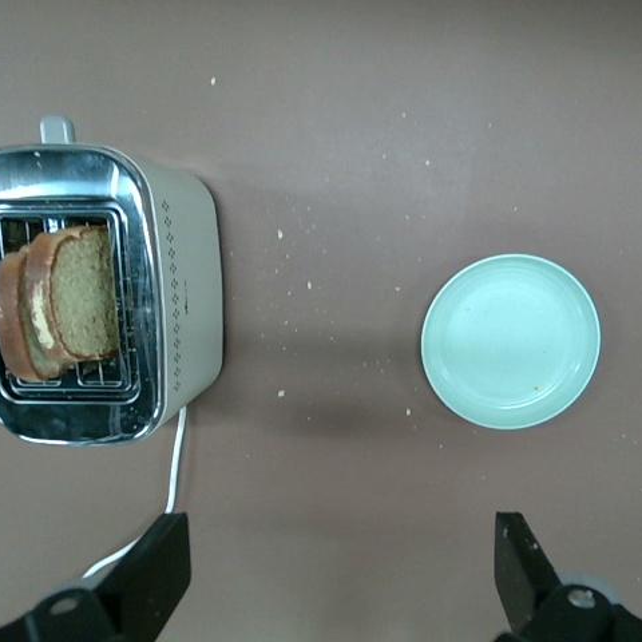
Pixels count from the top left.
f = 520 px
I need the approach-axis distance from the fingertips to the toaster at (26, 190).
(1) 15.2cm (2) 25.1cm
2

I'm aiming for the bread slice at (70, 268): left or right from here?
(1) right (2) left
2

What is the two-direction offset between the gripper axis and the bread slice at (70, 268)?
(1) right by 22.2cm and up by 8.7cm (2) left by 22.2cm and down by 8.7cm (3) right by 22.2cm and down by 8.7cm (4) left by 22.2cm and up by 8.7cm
4

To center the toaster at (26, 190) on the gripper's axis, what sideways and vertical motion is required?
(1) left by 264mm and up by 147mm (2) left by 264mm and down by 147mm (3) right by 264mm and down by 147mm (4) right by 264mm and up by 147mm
1

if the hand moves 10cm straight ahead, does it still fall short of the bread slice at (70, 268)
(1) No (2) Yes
2

